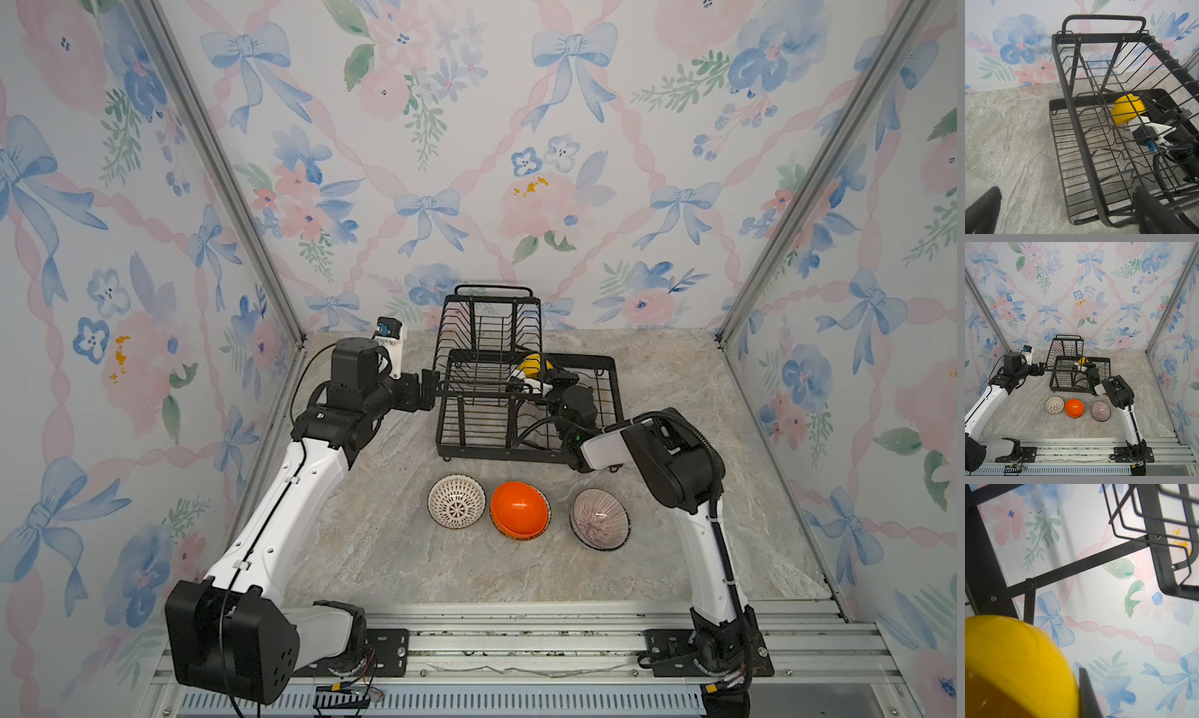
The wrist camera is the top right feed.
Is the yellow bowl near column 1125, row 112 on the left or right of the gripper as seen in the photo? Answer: right
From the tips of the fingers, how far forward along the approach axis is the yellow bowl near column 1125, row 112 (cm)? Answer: roughly 25.0 centimetres
